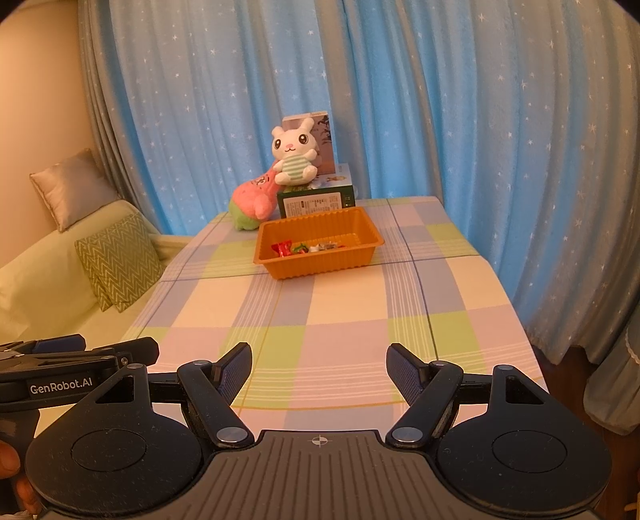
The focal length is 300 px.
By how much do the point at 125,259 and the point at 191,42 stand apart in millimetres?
1065

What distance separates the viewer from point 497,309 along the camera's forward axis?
0.487 meters

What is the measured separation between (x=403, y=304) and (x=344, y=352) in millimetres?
155

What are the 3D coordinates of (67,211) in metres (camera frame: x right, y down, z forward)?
(-1.301, -0.337, 1.112)

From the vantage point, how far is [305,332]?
530 millimetres

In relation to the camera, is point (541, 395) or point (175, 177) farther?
point (175, 177)

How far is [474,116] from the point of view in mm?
807

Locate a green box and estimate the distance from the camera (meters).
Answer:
(316,200), 0.781 meters

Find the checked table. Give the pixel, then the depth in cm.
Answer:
(352, 304), 57.3 cm

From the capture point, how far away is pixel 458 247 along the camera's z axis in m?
0.673

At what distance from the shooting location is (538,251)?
978 millimetres

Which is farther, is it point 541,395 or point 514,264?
point 514,264

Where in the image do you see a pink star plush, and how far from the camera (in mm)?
[256,198], 857 mm

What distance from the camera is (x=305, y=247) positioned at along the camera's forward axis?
0.718 meters

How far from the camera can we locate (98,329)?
1.121m

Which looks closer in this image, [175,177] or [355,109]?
[355,109]

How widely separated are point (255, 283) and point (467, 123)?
0.850 meters

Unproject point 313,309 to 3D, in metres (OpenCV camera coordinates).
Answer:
(-0.011, 0.063, 0.577)

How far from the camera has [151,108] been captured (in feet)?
3.846

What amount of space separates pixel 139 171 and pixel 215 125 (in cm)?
65.6

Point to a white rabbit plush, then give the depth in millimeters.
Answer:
[294, 156], 758 millimeters

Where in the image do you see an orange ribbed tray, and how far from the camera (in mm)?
(316,266), 644 mm
